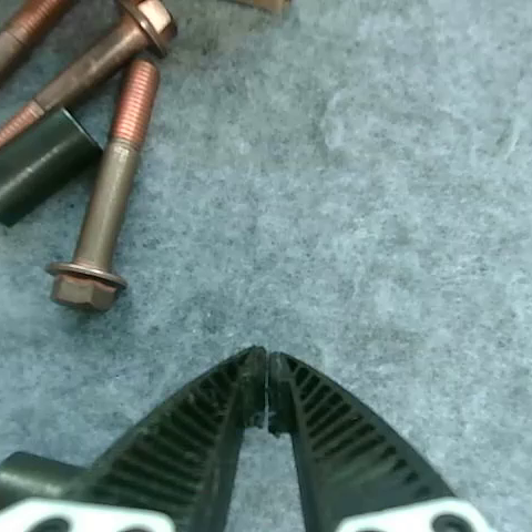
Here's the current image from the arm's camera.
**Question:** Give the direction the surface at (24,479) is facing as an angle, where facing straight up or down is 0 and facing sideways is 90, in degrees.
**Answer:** ~35 deg

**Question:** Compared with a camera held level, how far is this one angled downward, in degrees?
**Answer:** ~79 deg

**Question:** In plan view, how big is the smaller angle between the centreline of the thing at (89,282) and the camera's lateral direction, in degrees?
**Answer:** ~85 deg

